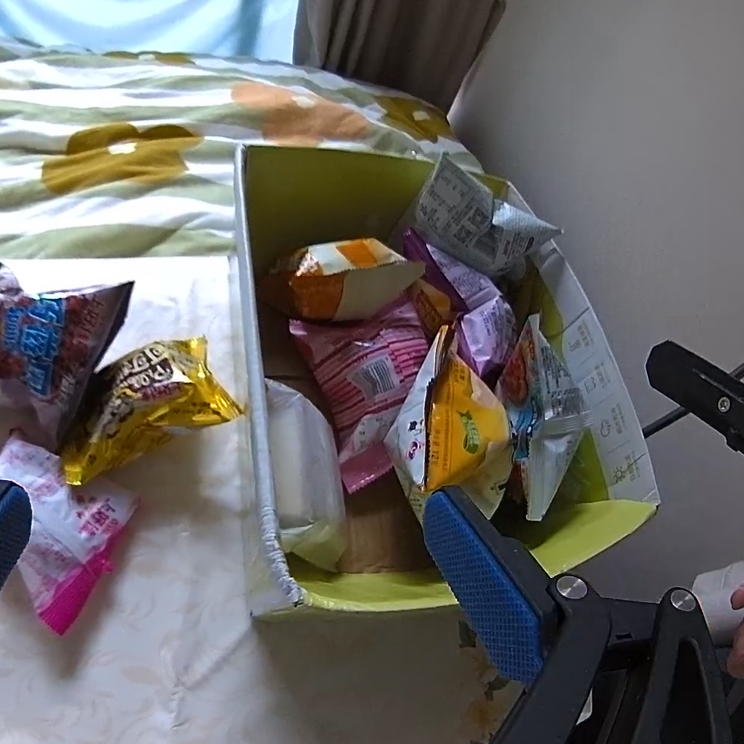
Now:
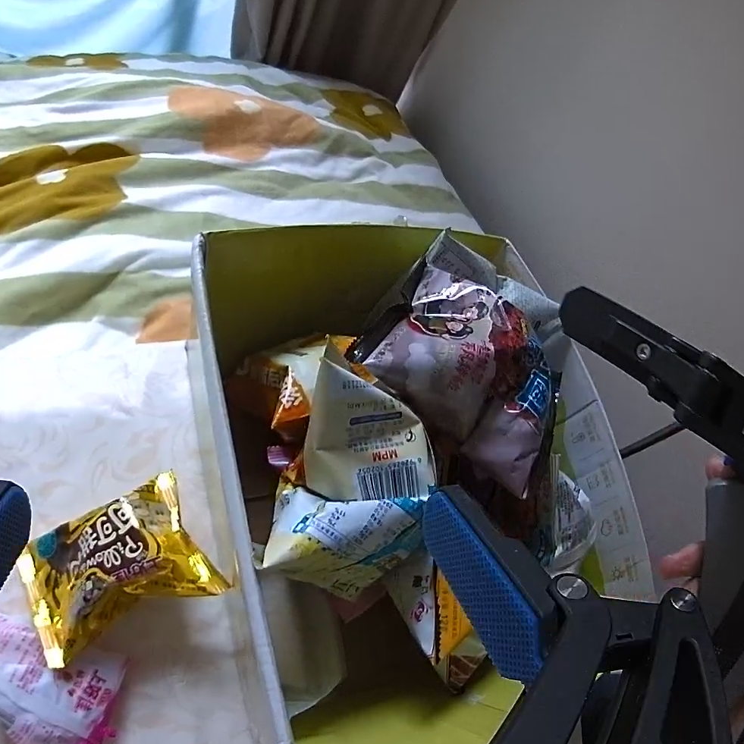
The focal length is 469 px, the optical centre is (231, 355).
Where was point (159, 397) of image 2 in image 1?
[202, 292]
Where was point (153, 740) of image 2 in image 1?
[149, 591]
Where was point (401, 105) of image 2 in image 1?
[451, 115]
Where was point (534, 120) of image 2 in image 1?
[570, 126]
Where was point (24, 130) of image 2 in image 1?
[99, 110]
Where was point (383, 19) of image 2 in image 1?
[434, 33]
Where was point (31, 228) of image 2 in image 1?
[101, 188]
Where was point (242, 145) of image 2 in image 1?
[297, 136]
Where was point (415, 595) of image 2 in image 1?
[409, 437]
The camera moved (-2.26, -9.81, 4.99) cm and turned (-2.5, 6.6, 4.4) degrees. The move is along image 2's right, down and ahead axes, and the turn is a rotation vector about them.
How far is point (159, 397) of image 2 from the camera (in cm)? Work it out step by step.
In image 1: (202, 292)
Lens distortion: small
With the camera's turn undone = (202, 292) rotated by (2.5, -6.6, -4.4) degrees = (141, 275)
Parallax in y = 275 - 397 = -122 px
Pixels from centre = 275 - 355 = -80 px
Depth = (focal length * move down - pixels from centre * move ahead) / parallax = (469 * (-9.81) - (-80) * 4.99) / (-122) = (-4600.89 - (-399.2)) / (-122) = -4201.69 / (-122) = 34.4 cm
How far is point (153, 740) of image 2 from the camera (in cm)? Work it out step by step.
In image 1: (149, 591)
Lens distortion: too large to triangulate
Depth ≈ 21.4 cm
